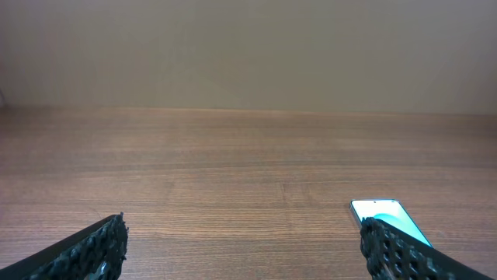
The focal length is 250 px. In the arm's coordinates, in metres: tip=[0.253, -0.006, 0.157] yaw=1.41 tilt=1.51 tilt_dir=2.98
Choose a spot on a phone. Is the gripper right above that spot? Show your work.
Phone: pixel (385, 209)
Spot straight below the gripper: below the picture
Error right in the picture ≈ 0.189 m
Error up in the picture ≈ 0.182 m
Picture right, in the arm's axes = (cos(yaw), sin(yaw)) = (cos(1.41), sin(1.41)) = (0.160, 0.987)
Picture up, in the arm's axes = (-sin(yaw), cos(yaw)) = (-0.987, 0.160)
Move = error right × picture right + error up × picture up = 0.189 × (0.160, 0.987) + 0.182 × (-0.987, 0.160) = (-0.149, 0.216) m
New position = tip + move = (0.253, -0.006) + (-0.149, 0.216) = (0.104, 0.210) m
Length of the move = √((-0.149)² + 0.216²) = 0.262 m
Lined up (within 0.02 m)? 0.262 ≥ 0.02, so no
